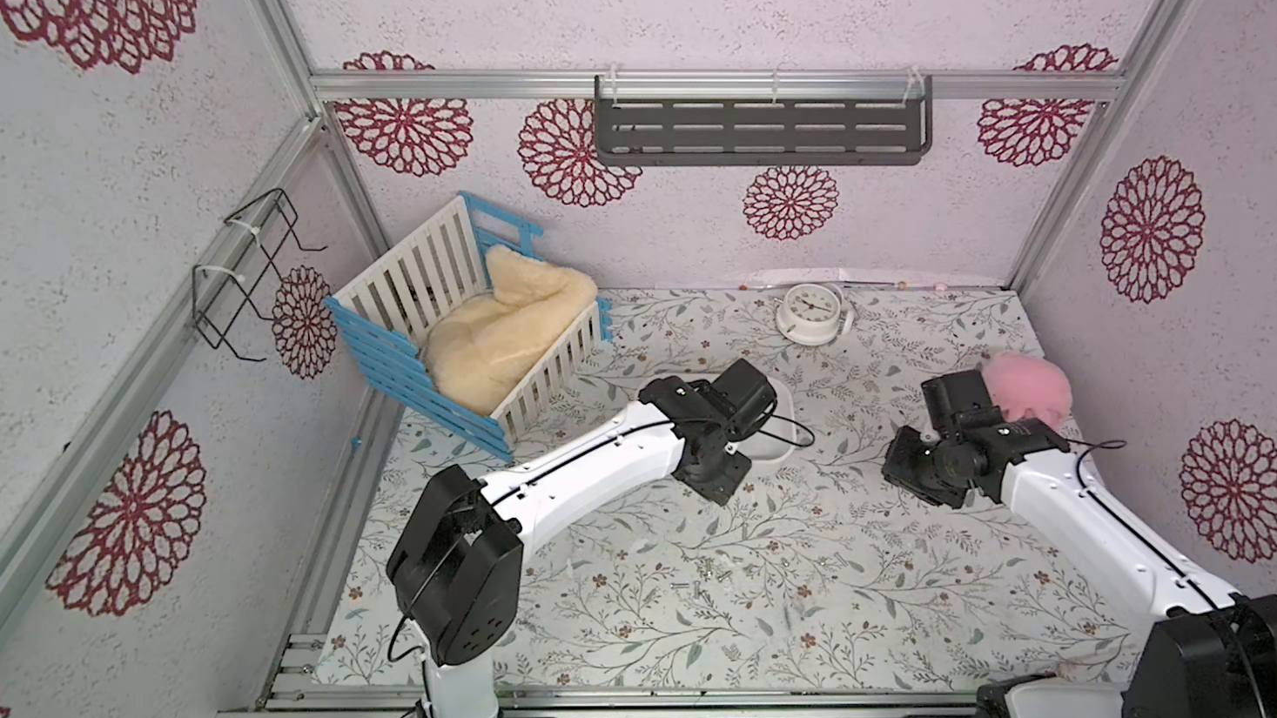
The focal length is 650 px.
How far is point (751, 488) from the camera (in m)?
0.98
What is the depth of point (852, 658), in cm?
82.5
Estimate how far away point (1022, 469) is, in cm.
57.3
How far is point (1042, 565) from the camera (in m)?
0.90
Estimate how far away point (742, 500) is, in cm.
96.5
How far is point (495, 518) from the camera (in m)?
0.47
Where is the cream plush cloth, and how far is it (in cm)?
(529, 299), 111.8 cm
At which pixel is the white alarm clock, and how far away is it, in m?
(811, 313), 1.150 m
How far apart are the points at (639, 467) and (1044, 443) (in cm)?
37.3
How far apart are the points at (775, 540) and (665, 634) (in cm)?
20.0
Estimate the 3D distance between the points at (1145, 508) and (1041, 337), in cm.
35.3
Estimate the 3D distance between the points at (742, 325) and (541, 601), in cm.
58.6
